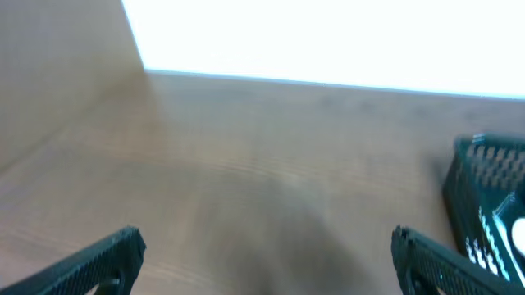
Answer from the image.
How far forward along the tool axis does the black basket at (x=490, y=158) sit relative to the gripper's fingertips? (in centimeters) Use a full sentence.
Moving straight along its axis, the tool tip reaches the level of the black basket at (x=490, y=158) after 25 cm.
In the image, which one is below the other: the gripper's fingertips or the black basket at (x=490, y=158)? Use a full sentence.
In the image, the gripper's fingertips are below the black basket at (x=490, y=158).
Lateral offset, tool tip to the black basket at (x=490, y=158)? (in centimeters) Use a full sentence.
The lateral move that lines the hand up with the black basket at (x=490, y=158) is 31 cm right.
